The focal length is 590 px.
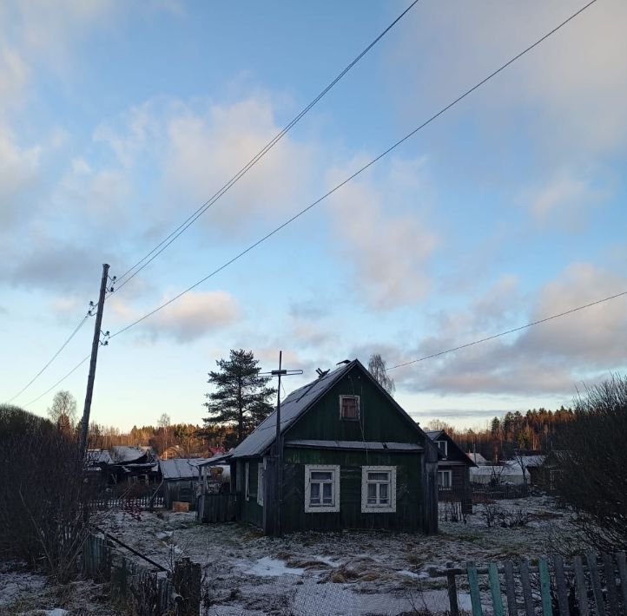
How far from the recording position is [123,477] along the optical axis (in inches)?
2120

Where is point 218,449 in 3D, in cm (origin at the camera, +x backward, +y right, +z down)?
(-7456, -1209, 1806)

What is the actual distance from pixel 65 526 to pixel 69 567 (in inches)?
36.6

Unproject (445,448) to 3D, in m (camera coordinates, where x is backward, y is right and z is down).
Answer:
(-48.91, 10.97, 11.77)

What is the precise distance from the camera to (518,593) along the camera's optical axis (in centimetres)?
1110

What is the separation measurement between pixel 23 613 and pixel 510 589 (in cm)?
795

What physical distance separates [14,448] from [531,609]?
42.1 feet

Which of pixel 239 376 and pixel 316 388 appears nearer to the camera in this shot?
pixel 316 388

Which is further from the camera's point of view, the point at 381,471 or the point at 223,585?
the point at 381,471

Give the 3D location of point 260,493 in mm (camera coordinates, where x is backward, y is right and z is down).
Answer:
(-22734, -2037, 7189)

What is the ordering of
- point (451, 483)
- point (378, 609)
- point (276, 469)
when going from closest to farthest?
point (378, 609) → point (276, 469) → point (451, 483)

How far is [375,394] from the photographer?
23.1m

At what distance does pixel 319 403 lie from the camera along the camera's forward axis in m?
22.2

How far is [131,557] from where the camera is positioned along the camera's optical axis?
1420cm

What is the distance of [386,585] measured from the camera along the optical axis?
12.6 meters

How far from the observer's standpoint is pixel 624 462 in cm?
964

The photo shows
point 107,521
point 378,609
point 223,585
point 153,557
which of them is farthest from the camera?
point 107,521

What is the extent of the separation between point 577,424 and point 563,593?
3.98 m

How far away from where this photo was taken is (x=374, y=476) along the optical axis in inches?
879

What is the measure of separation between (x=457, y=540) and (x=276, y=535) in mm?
6220

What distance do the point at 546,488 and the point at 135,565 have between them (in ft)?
29.6

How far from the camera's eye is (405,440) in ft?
75.7
